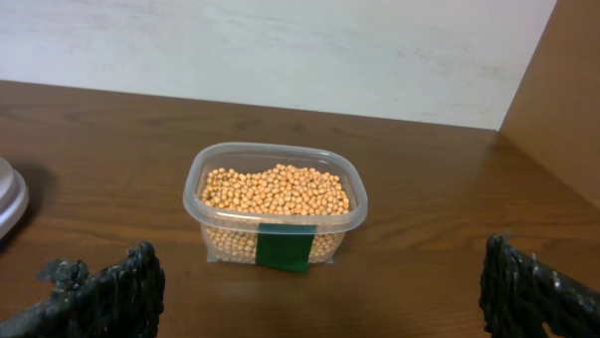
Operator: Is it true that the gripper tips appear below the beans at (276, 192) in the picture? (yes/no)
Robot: yes
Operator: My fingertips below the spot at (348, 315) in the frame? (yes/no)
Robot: no
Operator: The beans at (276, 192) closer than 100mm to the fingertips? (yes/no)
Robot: no
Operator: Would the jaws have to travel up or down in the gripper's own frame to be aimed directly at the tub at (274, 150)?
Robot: down
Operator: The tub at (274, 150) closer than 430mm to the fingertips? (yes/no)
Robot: yes
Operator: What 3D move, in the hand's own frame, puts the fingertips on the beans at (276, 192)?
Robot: 39mm left, 86mm down, 200mm forward
